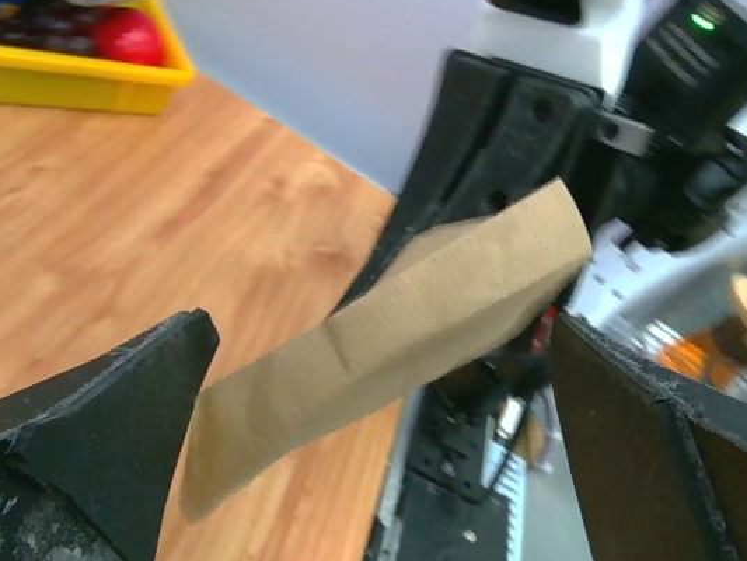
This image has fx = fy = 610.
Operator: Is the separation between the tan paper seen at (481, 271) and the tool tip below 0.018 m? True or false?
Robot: False.
